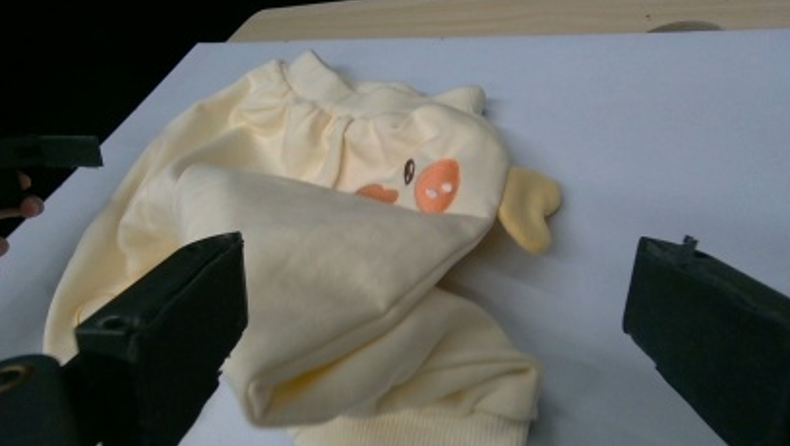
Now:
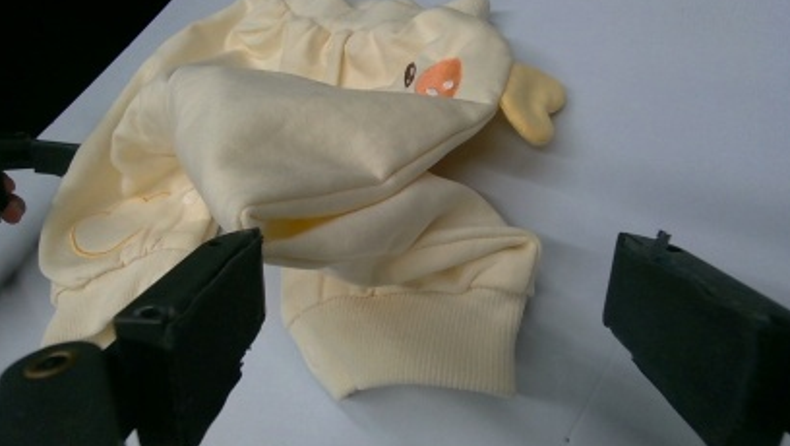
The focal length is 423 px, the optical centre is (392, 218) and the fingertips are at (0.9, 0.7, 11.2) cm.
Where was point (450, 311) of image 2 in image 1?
[453, 437]
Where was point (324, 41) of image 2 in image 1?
[325, 124]
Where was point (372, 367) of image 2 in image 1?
out of view
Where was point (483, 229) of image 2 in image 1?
[484, 354]
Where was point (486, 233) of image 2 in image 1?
[488, 358]
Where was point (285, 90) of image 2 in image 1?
[289, 213]
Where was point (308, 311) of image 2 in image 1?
[313, 428]
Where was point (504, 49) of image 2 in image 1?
[500, 153]
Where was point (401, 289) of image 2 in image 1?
[405, 412]
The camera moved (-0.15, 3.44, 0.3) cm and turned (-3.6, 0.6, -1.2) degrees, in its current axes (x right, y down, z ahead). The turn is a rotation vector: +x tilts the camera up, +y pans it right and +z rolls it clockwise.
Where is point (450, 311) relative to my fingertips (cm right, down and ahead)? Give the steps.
Same point in image 1: (453, 437)
Lens distortion: small
With the camera's turn undone = (453, 437) rotated by (3.6, -0.6, 1.2) degrees = (443, 405)
Parallax in y = 405 - 311 = 94 px
Pixels from centre = 405 - 218 = 187 px
Depth = (focal length · move down - pixels from centre · move ahead) / parallax = (423 · 3.44 - 187 · 0.3) / 94 = (1455.12 - 56.1) / 94 = 1399.02 / 94 = 14.9 cm
Right of the camera = (x - centre x) · depth / focal length = (450 - 392) · 14.9 / 423 = 2.0 cm
Down from the camera = (y - centre y) · depth / focal length = (311 - 218) · 14.9 / 423 = 3.3 cm
From the fingertips = (right, down, depth) - fingertips = (2.0, 3.3, 14.9) - (0.9, 0.7, 11.2) = (1.1, 2.6, 3.7) cm
Between the fingers? no
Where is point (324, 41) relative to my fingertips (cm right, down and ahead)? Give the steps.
Same point in image 1: (325, 124)
Lens distortion: small
With the camera's turn undone = (325, 124) rotated by (3.6, -0.6, 1.2) degrees = (322, 94)
Parallax in y = 94 - 41 = 53 px
Pixels from centre = 94 - 218 = -124 px
Depth = (focal length · move down - pixels from centre · move ahead) / parallax = (423 · 3.44 - (-124) · 0.3) / 53 = (1455.12 - (-37.2)) / 53 = 1492.32 / 53 = 28.2 cm
Right of the camera = (x - centre x) · depth / focal length = (324 - 392) · 28.2 / 423 = -4.5 cm
Down from the camera = (y - centre y) · depth / focal length = (41 - 218) · 28.2 / 423 = -11.8 cm
From the fingertips = (right, down, depth) - fingertips = (-4.5, -11.8, 28.2) - (0.9, 0.7, 11.2) = (-5.4, -12.5, 17.0) cm
Between the fingers? no
